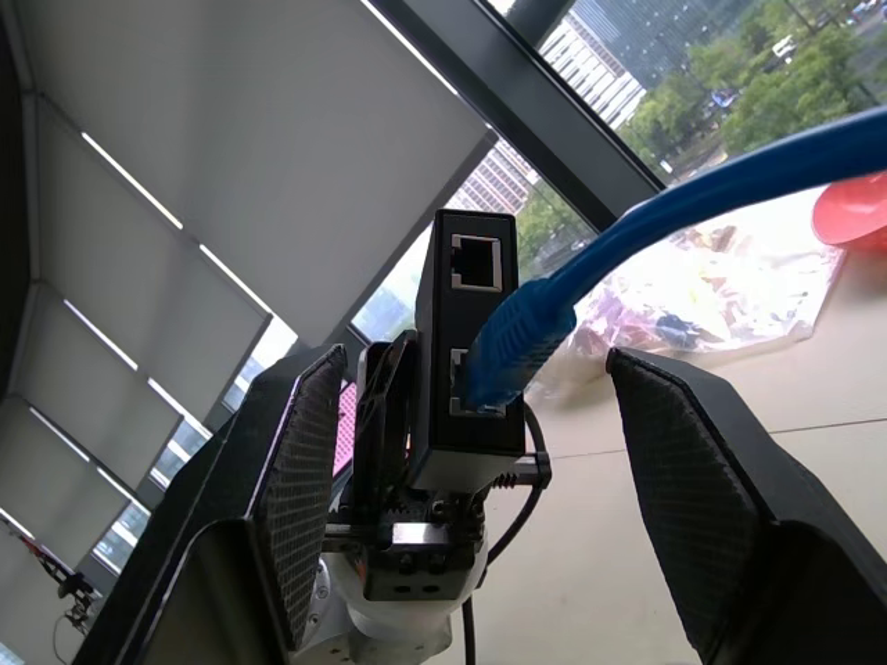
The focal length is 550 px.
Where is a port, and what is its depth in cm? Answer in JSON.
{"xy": [476, 256], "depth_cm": 13.0}
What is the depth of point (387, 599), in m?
0.21
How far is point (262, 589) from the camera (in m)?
0.06
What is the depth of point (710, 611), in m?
0.07
